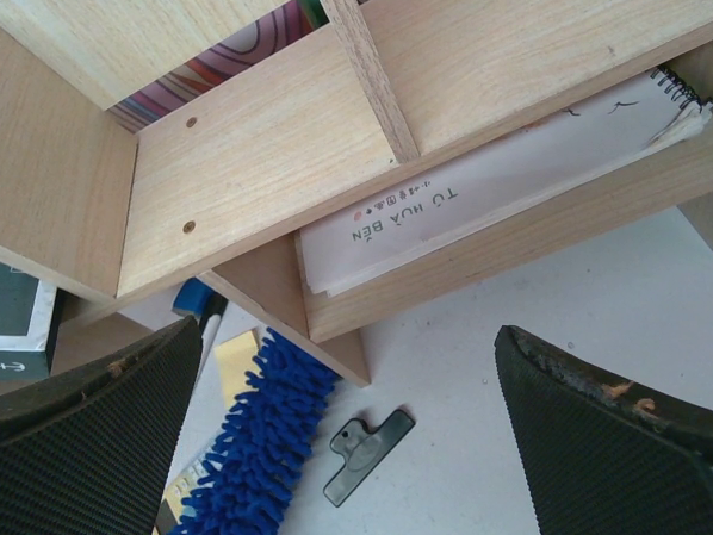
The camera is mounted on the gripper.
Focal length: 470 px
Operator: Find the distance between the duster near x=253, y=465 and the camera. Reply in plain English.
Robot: The image puts the duster near x=253, y=465 at a depth of 0.398 m.
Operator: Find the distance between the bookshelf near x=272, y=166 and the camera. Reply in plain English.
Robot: The image puts the bookshelf near x=272, y=166 at a depth of 0.267 m.
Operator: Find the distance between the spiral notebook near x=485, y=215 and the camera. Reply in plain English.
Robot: The image puts the spiral notebook near x=485, y=215 at a depth of 0.330 m.
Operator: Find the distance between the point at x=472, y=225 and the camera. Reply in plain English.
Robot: The image puts the point at x=472, y=225 at a depth of 0.333 m.
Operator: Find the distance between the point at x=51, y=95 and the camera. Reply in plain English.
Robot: The image puts the point at x=51, y=95 at a depth of 0.283 m.
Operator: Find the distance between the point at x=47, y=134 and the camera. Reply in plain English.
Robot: The image puts the point at x=47, y=134 at a depth of 0.268 m.
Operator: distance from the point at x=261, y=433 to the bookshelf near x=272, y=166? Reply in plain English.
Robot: Going straight from the point at x=261, y=433 to the bookshelf near x=272, y=166 covers 0.251 m.
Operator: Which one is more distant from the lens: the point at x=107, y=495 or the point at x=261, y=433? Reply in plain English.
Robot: Looking at the point at x=107, y=495 and the point at x=261, y=433, the one further back is the point at x=261, y=433.
